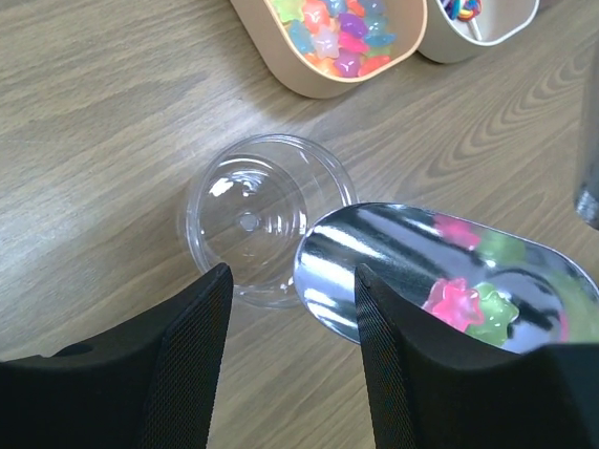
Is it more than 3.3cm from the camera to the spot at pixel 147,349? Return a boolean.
True

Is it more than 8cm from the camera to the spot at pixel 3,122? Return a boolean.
True

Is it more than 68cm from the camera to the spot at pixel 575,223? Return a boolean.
False

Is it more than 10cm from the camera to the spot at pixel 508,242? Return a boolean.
True

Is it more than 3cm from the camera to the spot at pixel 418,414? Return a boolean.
True

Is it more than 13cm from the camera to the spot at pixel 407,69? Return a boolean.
True

